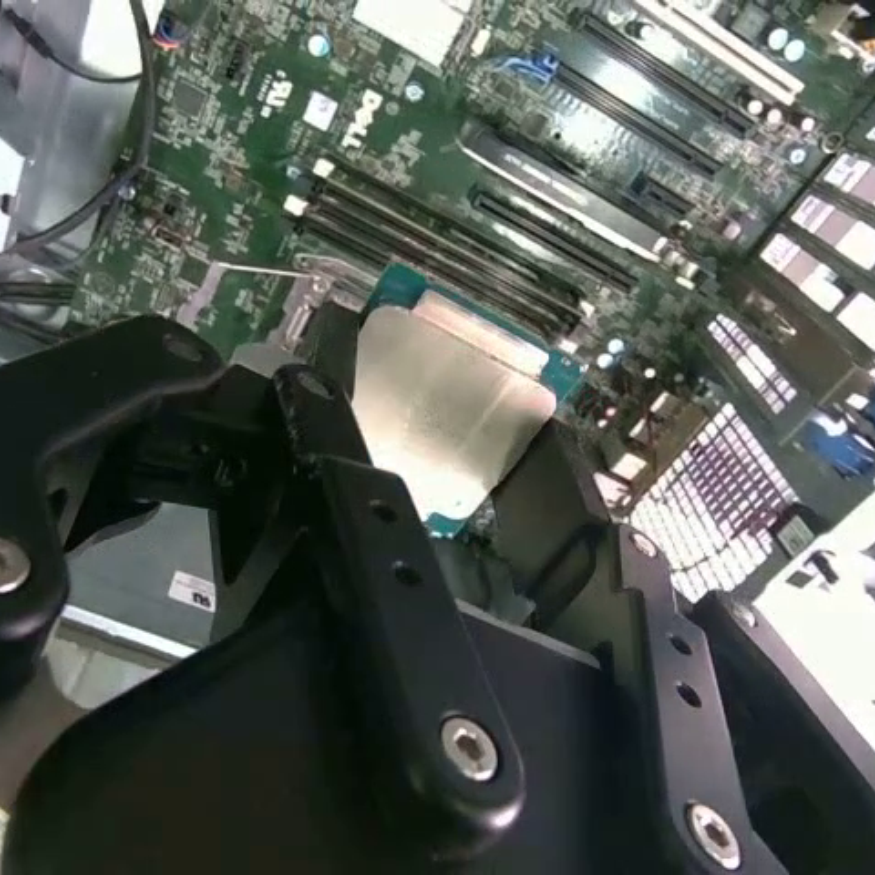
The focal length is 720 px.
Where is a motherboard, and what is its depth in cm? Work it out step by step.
Location: (312, 146)
Opposite edges: (130, 192), (799, 192)
Size in pixels = 799 - 130 = 669 px
Physical size ≈ 31.3 cm
Depth = focal length · physical size / size in pixels = 720 · 31.3 / 669 = 33.7 cm
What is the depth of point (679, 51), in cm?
30.2
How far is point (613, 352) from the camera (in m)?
0.37
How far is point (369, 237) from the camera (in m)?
0.35
